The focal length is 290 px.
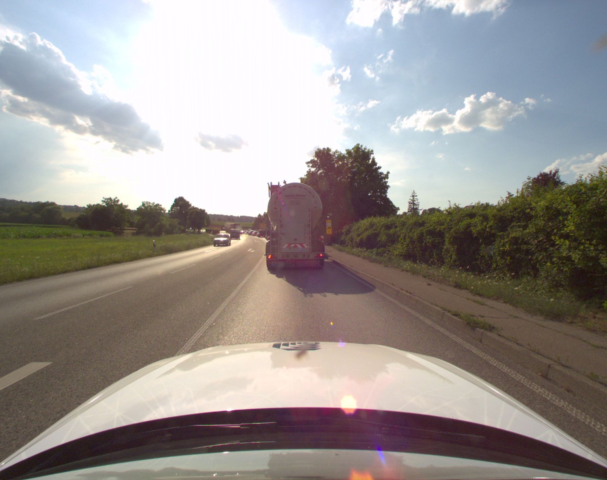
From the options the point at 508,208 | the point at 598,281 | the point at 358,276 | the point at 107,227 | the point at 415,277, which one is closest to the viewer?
the point at 598,281

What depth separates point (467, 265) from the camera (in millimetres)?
9040

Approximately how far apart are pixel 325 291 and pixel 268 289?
1577 mm

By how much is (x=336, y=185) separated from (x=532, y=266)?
3187cm

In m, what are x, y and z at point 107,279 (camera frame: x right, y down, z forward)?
(-6.62, 1.30, 9.50)

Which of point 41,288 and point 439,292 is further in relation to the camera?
point 41,288

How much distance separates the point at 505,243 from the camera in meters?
7.43

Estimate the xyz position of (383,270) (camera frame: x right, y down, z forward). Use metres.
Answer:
(2.98, 1.11, 10.98)

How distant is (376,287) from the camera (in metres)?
8.24

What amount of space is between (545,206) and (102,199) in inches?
3578

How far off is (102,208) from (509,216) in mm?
83862

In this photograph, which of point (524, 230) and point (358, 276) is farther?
point (358, 276)

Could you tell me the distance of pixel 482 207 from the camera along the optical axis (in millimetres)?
10086

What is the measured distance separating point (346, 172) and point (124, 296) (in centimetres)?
2983

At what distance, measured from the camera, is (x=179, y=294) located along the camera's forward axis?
7.17m

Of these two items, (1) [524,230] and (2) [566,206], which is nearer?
(2) [566,206]

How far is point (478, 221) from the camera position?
865 cm

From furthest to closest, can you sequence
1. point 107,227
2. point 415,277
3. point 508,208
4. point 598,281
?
point 107,227, point 415,277, point 508,208, point 598,281

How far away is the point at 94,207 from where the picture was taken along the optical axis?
230 feet

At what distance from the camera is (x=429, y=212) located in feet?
47.1

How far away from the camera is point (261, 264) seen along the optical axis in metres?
14.3

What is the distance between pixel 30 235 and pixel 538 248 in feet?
189

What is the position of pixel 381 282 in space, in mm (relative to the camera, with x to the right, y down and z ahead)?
(2191, 1183, 8324)
